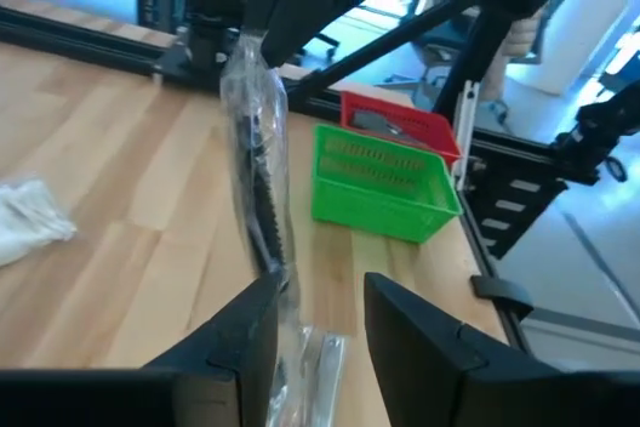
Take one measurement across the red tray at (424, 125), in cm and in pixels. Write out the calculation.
Physical span ~ 16.2 cm
Opposite edges: (342, 101), (457, 148)
Span in the image = sqrt((457 - 342)**2 + (148 - 101)**2) = 124 px
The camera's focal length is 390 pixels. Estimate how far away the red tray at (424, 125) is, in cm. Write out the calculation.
Depth = focal length * physical span / span in the image = 390 * 16.2 / 124 = 51.0 cm
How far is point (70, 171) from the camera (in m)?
0.38
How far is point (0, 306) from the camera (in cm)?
26.7
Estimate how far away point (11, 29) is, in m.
0.54
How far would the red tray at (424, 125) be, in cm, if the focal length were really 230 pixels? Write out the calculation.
Depth = focal length * physical span / span in the image = 230 * 16.2 / 124 = 30.0 cm
